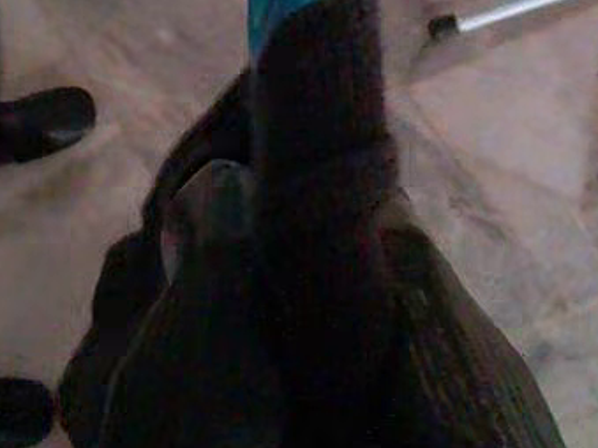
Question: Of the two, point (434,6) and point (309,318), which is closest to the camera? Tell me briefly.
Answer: Point (309,318), I think.

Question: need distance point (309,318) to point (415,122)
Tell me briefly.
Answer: It comes to 78.2 cm.

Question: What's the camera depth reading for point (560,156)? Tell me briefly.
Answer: Maybe 84.6 cm.

